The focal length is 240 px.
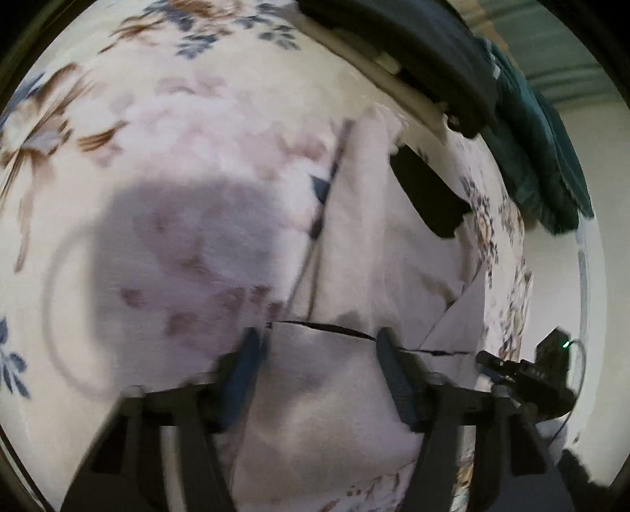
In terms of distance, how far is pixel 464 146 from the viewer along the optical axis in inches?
15.08

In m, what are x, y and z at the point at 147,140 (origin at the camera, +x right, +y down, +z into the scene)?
(-0.100, -0.077, 0.104)

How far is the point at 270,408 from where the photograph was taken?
13.1cm

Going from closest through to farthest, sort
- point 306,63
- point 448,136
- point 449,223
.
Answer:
point 306,63
point 449,223
point 448,136

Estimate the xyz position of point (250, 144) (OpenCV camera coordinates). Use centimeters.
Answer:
(-4.3, -8.3, 14.3)

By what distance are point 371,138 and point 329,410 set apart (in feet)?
0.696

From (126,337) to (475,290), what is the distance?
0.373 m

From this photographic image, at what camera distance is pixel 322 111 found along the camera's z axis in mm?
178

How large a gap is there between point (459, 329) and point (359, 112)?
10.75 inches

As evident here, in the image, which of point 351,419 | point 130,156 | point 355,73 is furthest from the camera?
point 355,73

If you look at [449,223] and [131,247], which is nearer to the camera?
[131,247]

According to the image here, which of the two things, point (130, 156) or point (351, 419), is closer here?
point (130, 156)

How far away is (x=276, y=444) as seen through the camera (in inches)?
4.97

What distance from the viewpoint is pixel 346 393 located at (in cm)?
14.7

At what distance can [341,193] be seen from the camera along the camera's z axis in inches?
6.59

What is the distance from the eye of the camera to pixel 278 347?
0.458ft

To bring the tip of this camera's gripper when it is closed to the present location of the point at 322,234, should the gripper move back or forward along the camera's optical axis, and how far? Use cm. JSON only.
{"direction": "forward", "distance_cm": 3.0}

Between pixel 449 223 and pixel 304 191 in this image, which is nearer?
pixel 304 191

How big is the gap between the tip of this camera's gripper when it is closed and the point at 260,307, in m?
0.037

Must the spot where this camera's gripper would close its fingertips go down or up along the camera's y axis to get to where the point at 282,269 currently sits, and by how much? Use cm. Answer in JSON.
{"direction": "up", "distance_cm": 3.4}

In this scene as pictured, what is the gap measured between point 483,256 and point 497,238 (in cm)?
15.0

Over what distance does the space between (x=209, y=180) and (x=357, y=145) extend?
11.9 cm

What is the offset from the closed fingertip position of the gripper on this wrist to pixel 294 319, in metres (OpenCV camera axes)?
(-0.013, -0.003, 0.019)

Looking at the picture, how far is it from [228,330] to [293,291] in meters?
0.049

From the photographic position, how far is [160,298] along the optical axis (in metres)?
0.110

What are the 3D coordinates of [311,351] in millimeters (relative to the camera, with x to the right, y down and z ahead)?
(-2, 51, 143)

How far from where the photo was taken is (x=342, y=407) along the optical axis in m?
0.145
